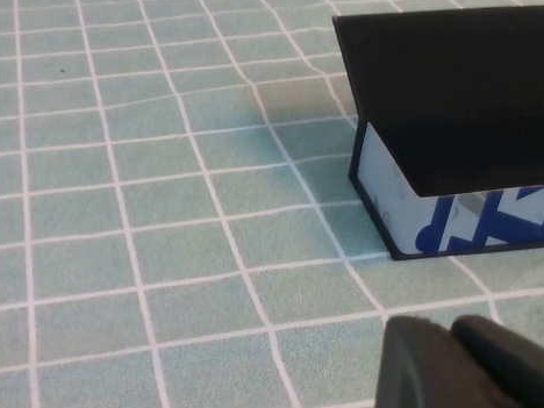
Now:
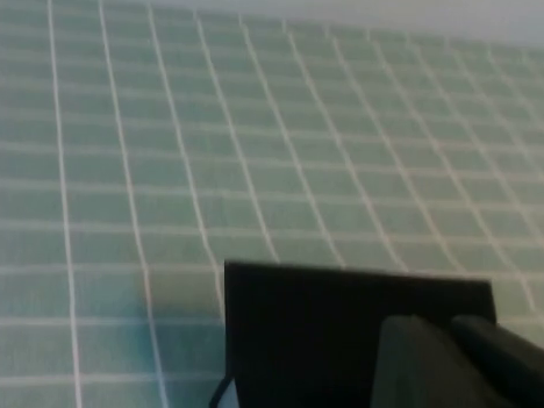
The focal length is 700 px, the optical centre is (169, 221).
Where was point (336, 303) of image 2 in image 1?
[466, 43]
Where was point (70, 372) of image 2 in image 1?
[197, 169]
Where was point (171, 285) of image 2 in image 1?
[283, 98]
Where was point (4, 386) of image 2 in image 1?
[133, 185]
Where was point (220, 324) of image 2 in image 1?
[342, 118]
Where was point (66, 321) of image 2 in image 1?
[183, 134]
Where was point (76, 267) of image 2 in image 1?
[182, 94]
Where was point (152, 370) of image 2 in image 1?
[281, 159]
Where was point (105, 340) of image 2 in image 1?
[226, 143]
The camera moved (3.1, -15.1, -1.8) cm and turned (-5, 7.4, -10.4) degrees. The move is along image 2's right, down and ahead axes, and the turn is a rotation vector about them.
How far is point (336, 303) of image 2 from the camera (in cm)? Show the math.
Same point in image 1: (466, 43)
Lens distortion: small
Corrected for the turn = (466, 43) rotated by (5, -7.4, 10.4) degrees = (401, 35)
Disparity in y = 35 - 303 = -268 px
Pixels from centre = 35 - 221 = -186 px
Depth = (focal length × move down - pixels from centre × move ahead) / disparity = (700 × (-15.1) - (-186) × (-1.8)) / (-268) = (-10570 - 334.8) / (-268) = -10904.8 / (-268) = 40.7 cm
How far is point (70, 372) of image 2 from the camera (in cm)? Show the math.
Same point in image 1: (197, 169)
Lens distortion: small
Corrected for the turn = (197, 169) rotated by (5, -7.4, 10.4) degrees = (121, 105)
Disparity in y = 105 - 372 = -267 px
Pixels from centre = 105 - 221 = -116 px
Depth = (focal length × move down - pixels from centre × move ahead) / disparity = (700 × (-15.1) - (-116) × (-1.8)) / (-267) = (-10570 - 208.8) / (-267) = -10778.8 / (-267) = 40.4 cm
